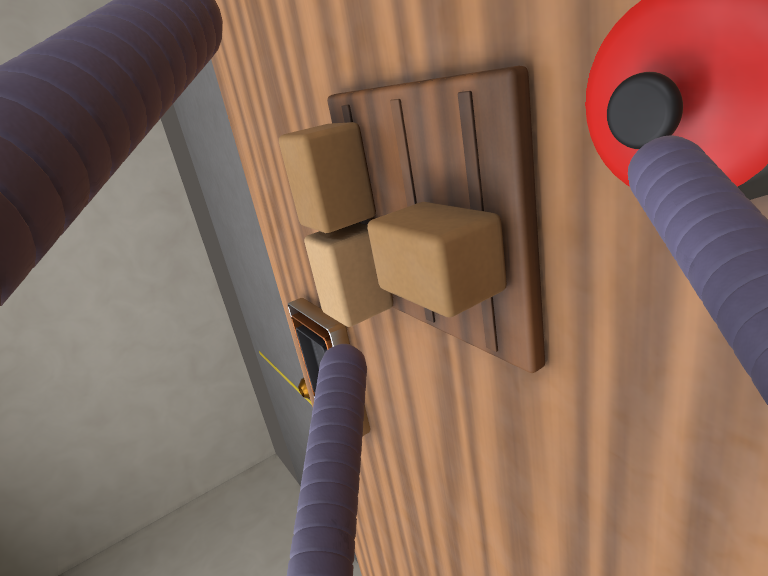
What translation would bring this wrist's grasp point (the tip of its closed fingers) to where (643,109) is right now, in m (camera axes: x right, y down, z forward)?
(0.092, -0.043, 0.045)

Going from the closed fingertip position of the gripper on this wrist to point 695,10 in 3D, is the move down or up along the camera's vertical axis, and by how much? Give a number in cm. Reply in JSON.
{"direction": "up", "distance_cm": 7.6}

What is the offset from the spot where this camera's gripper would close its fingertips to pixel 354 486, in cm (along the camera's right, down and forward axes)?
(-1.3, 8.0, 0.1)

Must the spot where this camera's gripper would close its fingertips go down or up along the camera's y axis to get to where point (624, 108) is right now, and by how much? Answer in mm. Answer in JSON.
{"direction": "up", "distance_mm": 45}

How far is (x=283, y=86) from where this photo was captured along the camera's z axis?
1.935ft

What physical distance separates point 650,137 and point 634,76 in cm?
2.3

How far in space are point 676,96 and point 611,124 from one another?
25 mm

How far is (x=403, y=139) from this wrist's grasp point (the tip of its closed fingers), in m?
0.28

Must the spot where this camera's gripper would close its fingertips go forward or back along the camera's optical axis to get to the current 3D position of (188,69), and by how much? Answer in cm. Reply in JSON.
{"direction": "back", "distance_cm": 5.2}

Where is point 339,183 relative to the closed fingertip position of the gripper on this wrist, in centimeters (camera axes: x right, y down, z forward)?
(-4.5, -7.1, 30.9)

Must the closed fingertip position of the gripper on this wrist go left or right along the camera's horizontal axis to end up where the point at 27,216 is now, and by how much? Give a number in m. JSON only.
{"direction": "left", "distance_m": 0.040}

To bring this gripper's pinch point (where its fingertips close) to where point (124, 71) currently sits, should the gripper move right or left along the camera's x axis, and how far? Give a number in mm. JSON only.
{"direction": "left", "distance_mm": 40}

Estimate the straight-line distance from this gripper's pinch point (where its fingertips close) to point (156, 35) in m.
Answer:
0.07

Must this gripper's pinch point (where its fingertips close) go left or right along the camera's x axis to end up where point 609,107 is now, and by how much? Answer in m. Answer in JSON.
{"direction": "right", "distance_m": 0.084}

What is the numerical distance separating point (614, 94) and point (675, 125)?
2.6cm

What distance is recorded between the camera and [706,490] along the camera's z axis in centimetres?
30.8

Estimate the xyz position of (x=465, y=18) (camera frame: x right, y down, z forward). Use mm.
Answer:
(54, -179, 328)

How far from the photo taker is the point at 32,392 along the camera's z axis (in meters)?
5.17

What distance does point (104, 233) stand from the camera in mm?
5190

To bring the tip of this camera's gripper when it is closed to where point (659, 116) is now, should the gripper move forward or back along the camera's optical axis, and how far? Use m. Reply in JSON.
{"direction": "forward", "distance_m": 0.041}
